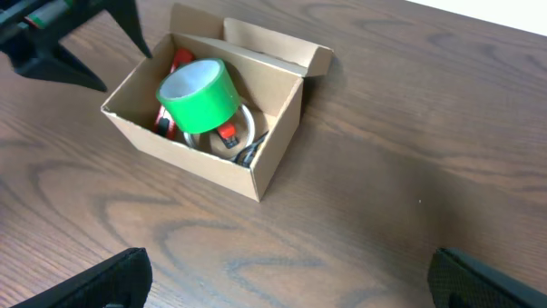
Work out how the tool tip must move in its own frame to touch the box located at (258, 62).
left 3.7 centimetres, then up 3.3 centimetres, then forward 30.6 centimetres
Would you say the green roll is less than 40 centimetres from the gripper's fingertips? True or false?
true
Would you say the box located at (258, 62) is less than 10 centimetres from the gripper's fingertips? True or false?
false
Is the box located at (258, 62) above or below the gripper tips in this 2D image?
above
